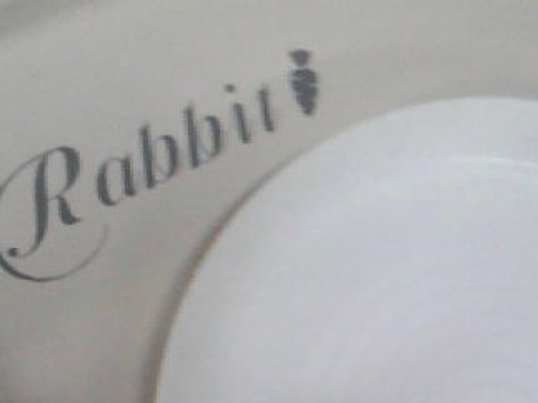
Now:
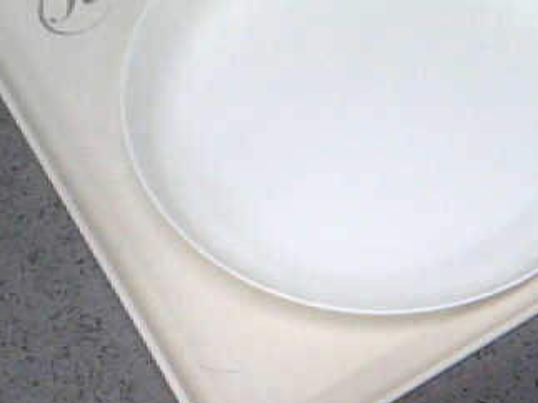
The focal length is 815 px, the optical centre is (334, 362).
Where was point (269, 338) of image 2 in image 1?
out of view
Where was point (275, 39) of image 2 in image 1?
[355, 306]
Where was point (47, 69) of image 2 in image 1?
[5, 342]
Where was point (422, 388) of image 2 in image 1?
out of view
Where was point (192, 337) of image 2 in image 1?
out of view
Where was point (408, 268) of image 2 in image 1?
out of view
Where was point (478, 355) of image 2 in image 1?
out of view
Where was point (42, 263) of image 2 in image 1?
out of view
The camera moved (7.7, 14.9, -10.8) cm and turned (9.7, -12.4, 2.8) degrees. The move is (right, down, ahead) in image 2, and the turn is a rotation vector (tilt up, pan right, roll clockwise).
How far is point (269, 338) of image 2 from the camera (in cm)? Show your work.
Same point in image 1: out of view, so can't triangulate
Depth ≈ 27.8 cm
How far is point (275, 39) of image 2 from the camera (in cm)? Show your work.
Same point in image 1: (355, 306)
Lens distortion: small
With the camera's turn undone = (355, 306) rotated by (-9.7, 12.4, -2.8) degrees = (537, 440)
Disparity in y = 440 − 39 = 401 px
Pixels from centre = 440 − 362 = 78 px
Depth = (focal length × move down − pixels from centre × move ahead) / disparity = (815 × 14.9 − 78 × (-10.8)) / 401 = (12143.5 − (-842.4)) / 401 = 12985.9 / 401 = 32.4 cm
